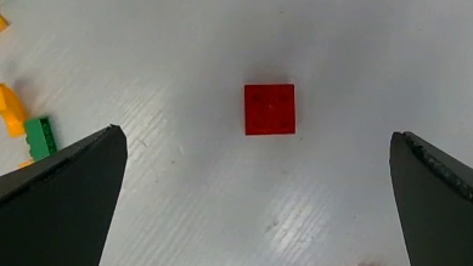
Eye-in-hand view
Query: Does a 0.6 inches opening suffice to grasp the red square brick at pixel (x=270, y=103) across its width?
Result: no
